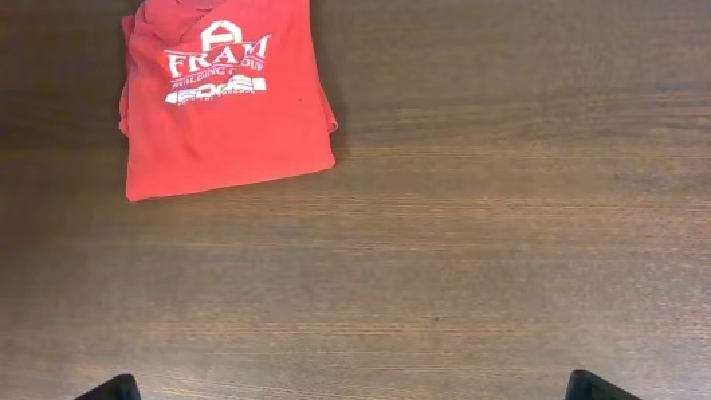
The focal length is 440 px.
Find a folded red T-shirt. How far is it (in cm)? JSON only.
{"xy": [224, 100], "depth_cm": 38.1}
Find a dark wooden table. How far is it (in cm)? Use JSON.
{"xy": [490, 242], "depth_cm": 36.2}
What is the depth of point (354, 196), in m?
0.385
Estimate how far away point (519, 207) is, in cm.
36.6
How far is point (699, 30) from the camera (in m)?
0.390
